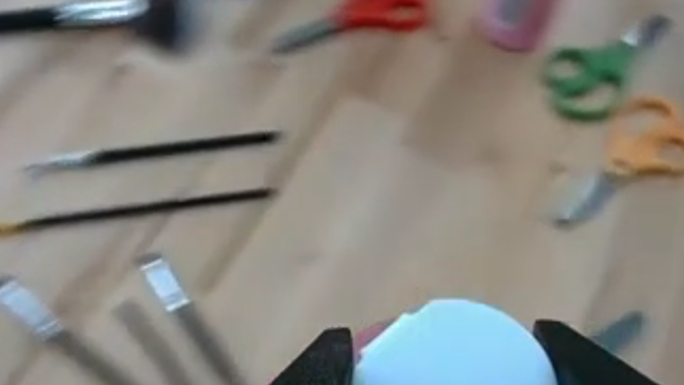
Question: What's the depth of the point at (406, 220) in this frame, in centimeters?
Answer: 38 centimeters

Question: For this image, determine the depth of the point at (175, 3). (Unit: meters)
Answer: 0.45 meters

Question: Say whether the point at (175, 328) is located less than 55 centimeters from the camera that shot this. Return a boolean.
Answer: true

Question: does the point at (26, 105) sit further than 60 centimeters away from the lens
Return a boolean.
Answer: false

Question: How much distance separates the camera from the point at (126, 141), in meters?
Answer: 0.40 meters

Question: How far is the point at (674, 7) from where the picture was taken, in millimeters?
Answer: 496 millimeters

